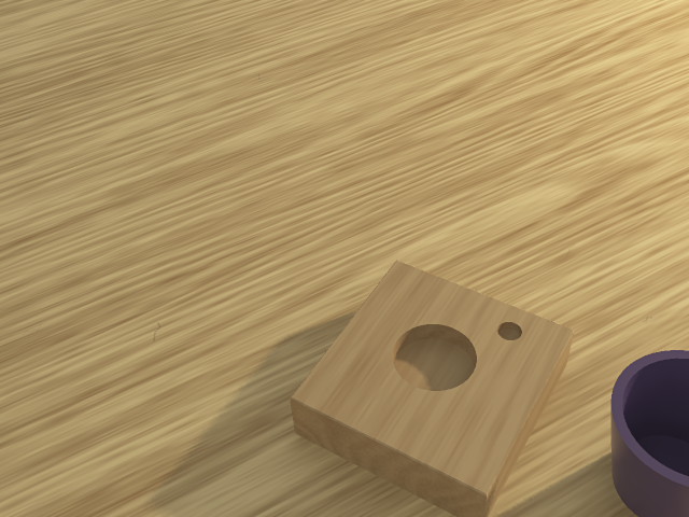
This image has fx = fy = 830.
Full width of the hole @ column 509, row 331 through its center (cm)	0.9
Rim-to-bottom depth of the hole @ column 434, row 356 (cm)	0.8
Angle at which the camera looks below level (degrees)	45
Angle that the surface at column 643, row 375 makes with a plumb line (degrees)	10
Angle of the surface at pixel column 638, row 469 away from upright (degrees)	10
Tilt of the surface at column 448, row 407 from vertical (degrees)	90
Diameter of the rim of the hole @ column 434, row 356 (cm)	3.0
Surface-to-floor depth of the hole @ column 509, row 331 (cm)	0.4
